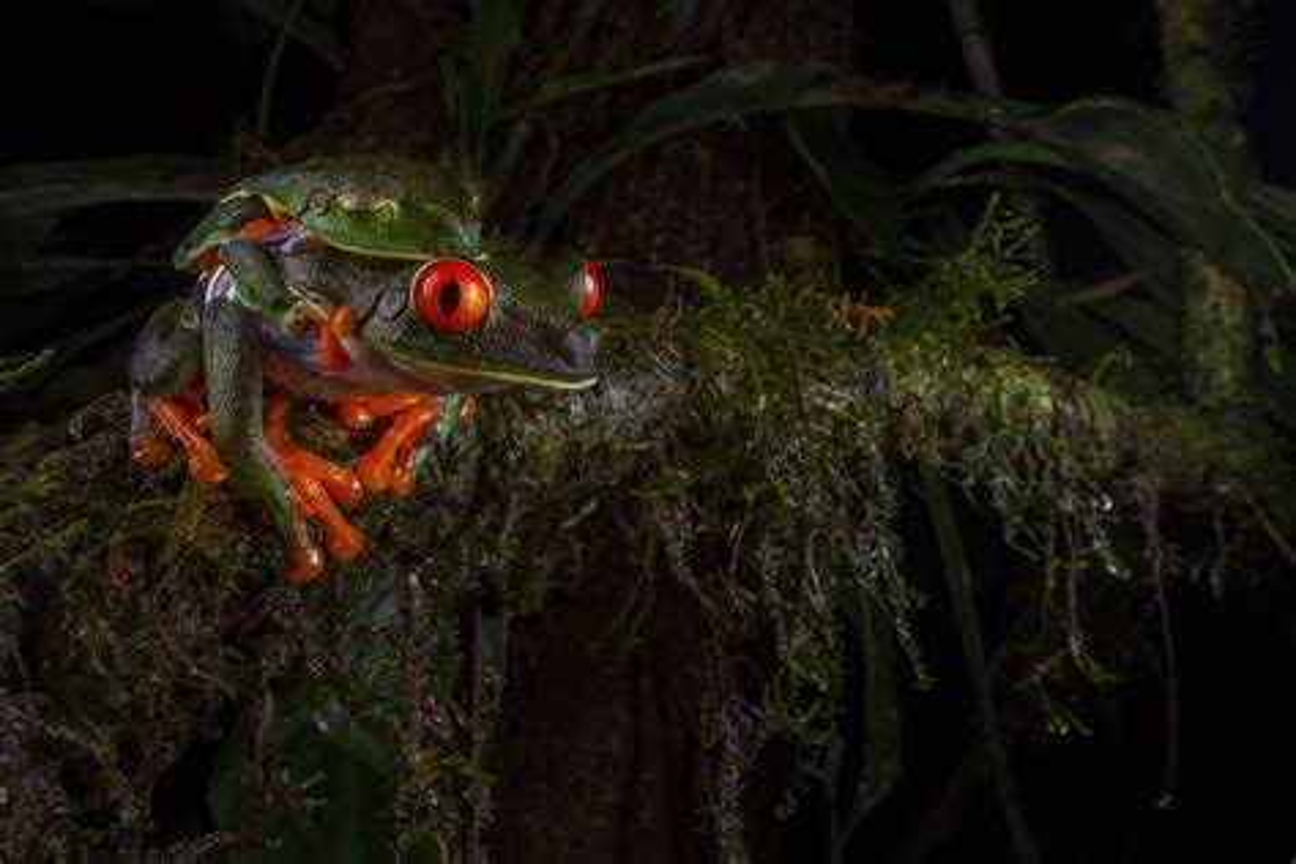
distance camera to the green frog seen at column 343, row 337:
9.0 in.
